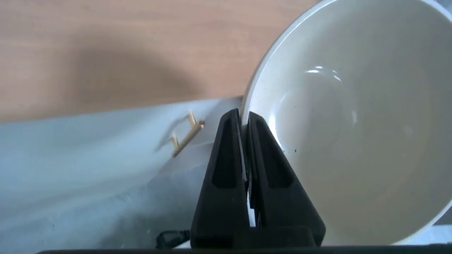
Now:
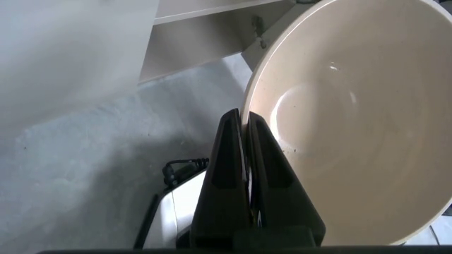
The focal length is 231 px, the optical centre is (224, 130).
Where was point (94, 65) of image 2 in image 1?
[130, 175]
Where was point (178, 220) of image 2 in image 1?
out of view
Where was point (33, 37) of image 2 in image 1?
[112, 170]
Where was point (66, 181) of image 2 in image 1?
hidden
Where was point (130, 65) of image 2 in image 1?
[150, 172]
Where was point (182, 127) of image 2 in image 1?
[178, 212]
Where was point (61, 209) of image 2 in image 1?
out of view
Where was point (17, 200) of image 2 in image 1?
out of view
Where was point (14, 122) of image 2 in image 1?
[63, 207]
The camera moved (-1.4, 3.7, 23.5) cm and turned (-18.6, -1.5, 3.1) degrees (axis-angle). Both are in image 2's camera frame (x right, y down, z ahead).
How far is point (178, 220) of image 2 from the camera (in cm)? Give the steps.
Match in image 1: out of view, so can't triangulate
Estimated depth ≈ 49.3 cm
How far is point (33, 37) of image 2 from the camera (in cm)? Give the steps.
Match in image 1: (112, 170)
Lens distortion: small
Corrected for the turn = (112, 170) rotated by (18.6, 1.5, -3.1) degrees = (120, 100)
Shift in x = 120 - 33 = 87 px
Pixels from centre = 120 - 224 = -104 px
Depth = (focal length × move right - pixels from centre × move ahead) / shift = (231 × (-1.4) - (-104) × 23.5) / 87 = (-323.4 - (-2444)) / 87 = 2120.6 / 87 = 24.4 cm
